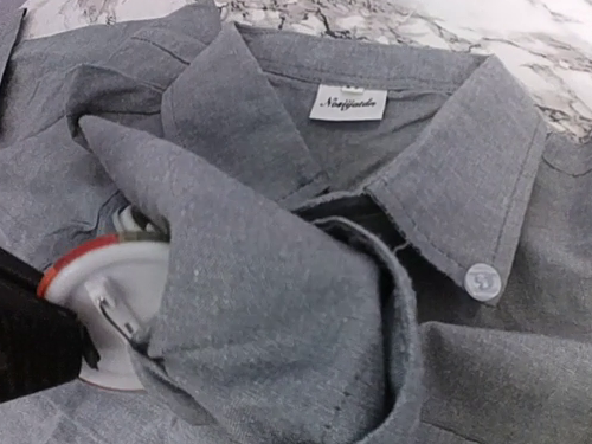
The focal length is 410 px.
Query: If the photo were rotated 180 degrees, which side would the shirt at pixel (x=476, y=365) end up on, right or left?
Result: Left.
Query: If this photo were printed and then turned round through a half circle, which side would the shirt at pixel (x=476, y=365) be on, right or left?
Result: Left.
